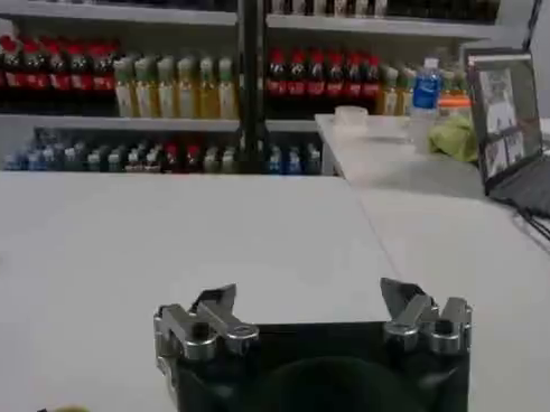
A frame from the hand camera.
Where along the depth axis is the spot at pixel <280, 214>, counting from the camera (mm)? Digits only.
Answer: 556
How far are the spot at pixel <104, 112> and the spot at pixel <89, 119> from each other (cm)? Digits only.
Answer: 6.0
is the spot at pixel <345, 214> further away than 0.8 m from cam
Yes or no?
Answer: No
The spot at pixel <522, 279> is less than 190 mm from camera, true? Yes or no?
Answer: No
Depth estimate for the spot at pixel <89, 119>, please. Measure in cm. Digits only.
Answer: 135.8
